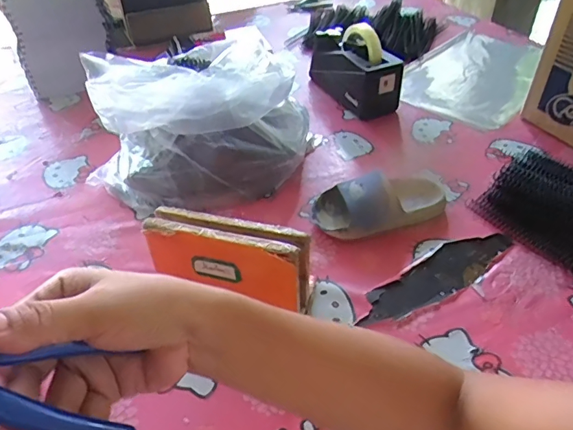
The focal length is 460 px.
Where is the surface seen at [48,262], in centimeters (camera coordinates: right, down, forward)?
(-29.4, 5.9, 57.0)

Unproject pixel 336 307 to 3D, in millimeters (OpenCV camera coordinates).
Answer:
(55, 101, 504)

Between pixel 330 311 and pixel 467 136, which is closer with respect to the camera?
pixel 330 311

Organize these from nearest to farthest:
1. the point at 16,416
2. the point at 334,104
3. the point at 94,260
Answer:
the point at 16,416 → the point at 94,260 → the point at 334,104

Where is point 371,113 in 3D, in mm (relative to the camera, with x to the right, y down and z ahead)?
(144, -173, 785)

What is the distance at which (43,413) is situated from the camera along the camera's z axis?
0.209 meters

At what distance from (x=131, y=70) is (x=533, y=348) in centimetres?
53.2

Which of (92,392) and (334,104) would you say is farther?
(334,104)

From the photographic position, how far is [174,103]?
52.2 cm

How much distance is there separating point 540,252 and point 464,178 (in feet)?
0.562

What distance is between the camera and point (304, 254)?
439 millimetres

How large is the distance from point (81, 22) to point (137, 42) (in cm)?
28.7

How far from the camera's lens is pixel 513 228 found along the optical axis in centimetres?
57.8

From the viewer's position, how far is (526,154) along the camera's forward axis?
0.680 meters

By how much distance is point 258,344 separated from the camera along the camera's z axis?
0.281 metres

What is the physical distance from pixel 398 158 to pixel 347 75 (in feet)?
0.595

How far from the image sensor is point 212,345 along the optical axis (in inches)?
10.52

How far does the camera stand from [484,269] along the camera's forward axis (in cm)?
53.7

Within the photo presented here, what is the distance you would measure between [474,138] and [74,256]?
624 mm

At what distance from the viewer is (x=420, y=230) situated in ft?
1.937

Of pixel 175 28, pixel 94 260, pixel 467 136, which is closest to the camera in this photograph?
pixel 94 260

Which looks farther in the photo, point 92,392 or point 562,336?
point 562,336

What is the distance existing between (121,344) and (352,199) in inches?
15.40
